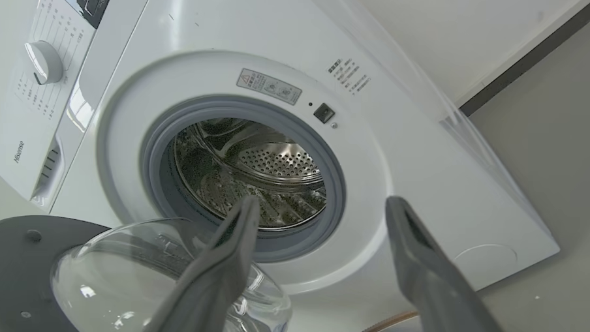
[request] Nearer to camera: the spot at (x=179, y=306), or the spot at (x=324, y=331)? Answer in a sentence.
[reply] In the comparison between the spot at (x=179, y=306) and the spot at (x=324, y=331), the closer to the camera is the spot at (x=179, y=306).
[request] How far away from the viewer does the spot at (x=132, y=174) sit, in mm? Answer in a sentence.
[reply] The spot at (x=132, y=174) has a depth from the camera of 558mm.
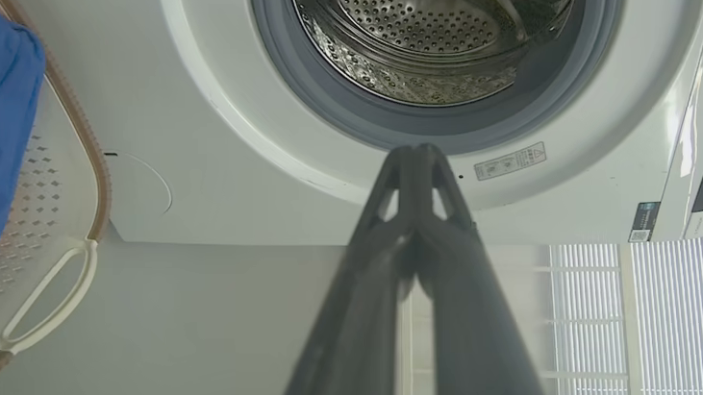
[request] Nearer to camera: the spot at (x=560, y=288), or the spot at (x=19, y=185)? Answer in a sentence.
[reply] In the comparison between the spot at (x=560, y=288) and the spot at (x=19, y=185), the closer to the camera is the spot at (x=19, y=185).
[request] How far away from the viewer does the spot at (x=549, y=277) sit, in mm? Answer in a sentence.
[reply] The spot at (x=549, y=277) has a depth from the camera of 2005mm.
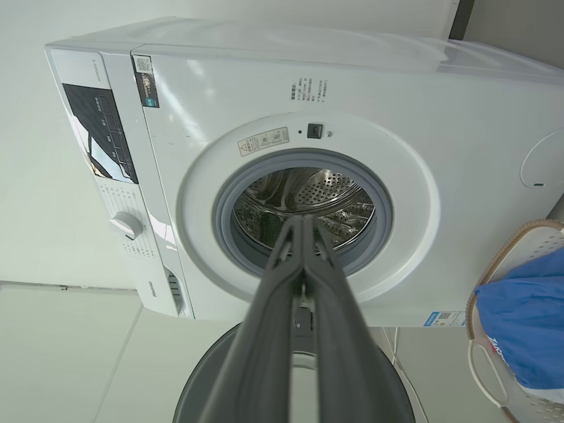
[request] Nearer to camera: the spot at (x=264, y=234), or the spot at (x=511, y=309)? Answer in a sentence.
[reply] In the comparison between the spot at (x=264, y=234) and the spot at (x=511, y=309), the closer to the camera is the spot at (x=511, y=309).
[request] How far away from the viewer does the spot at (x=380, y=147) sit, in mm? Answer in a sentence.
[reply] The spot at (x=380, y=147) has a depth from the camera of 445mm.
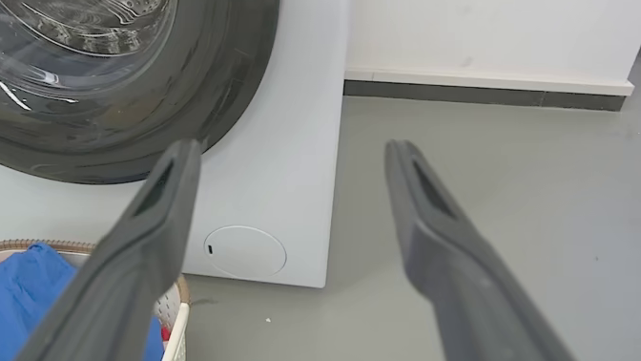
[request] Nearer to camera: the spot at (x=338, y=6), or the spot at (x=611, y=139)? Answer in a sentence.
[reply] In the comparison between the spot at (x=338, y=6) and the spot at (x=611, y=139), the closer to the camera is the spot at (x=338, y=6).
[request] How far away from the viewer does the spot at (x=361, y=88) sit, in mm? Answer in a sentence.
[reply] The spot at (x=361, y=88) has a depth from the camera of 1144mm.
